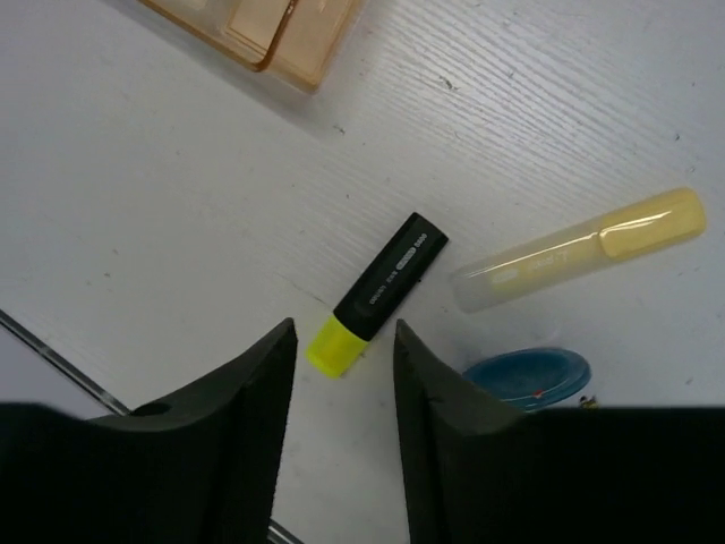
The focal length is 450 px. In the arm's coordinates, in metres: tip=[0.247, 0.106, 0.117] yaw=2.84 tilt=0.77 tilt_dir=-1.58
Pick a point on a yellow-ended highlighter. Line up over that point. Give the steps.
Yellow-ended highlighter: pixel (665, 220)
Going straight down, the gripper lands at: (398, 284)
Gap right in the picture ≈ 0.124 m
Gap up in the picture ≈ 0.035 m
Picture right, in the arm's axes = (cos(yaw), sin(yaw)) = (cos(2.84), sin(2.84)) = (-0.955, 0.297)
Picture up, in the arm's axes = (-sin(yaw), cos(yaw)) = (-0.297, -0.955)
Move = gap right · picture right + gap up · picture up = 0.124 · (-0.955, 0.297) + 0.035 · (-0.297, -0.955) = (-0.129, 0.003) m
New position = tip + move = (0.247, 0.106) + (-0.129, 0.003) = (0.118, 0.109) m
Length of the move = √((-0.129)² + 0.003²) = 0.129 m
Lined up to begin with (within 0.02 m)? 0.129 ≥ 0.02, so no
